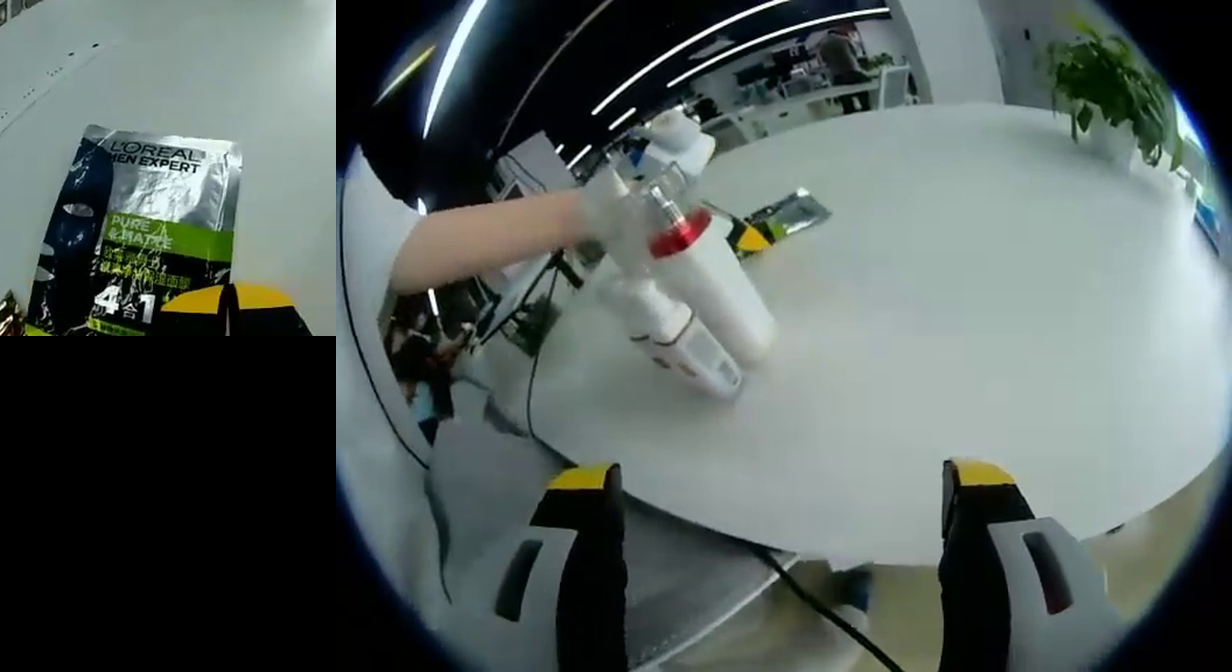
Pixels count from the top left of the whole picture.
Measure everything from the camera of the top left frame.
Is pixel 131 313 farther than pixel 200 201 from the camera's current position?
No

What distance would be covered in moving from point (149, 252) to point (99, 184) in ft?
0.186

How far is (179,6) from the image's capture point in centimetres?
33.1

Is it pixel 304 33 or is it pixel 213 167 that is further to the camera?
pixel 304 33

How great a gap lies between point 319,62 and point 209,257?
23.2 centimetres

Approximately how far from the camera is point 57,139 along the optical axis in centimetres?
19.7

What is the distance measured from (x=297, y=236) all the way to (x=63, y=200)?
15.0 centimetres

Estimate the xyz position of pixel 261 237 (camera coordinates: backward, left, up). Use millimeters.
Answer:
(-128, -52, -39)

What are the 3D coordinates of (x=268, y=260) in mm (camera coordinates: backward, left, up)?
(-120, -54, -51)

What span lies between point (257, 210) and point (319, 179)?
5.0 centimetres

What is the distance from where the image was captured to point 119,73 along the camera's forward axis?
236 millimetres

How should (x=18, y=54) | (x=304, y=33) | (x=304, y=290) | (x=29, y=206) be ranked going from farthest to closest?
1. (x=18, y=54)
2. (x=304, y=33)
3. (x=29, y=206)
4. (x=304, y=290)

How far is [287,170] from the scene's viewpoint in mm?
148

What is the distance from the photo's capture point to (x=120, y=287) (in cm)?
12.1

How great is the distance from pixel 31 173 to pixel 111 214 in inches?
3.61

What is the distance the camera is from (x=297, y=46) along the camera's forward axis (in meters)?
0.233

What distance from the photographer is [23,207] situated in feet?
0.544

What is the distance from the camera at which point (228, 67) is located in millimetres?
218

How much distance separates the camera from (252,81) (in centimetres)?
20.2

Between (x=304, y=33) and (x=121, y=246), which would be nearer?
(x=121, y=246)

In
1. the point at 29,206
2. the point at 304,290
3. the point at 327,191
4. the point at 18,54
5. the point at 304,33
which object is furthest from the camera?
the point at 18,54

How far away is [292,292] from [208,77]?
0.605 feet

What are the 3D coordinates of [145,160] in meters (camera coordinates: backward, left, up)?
(-0.162, 0.015, 0.005)
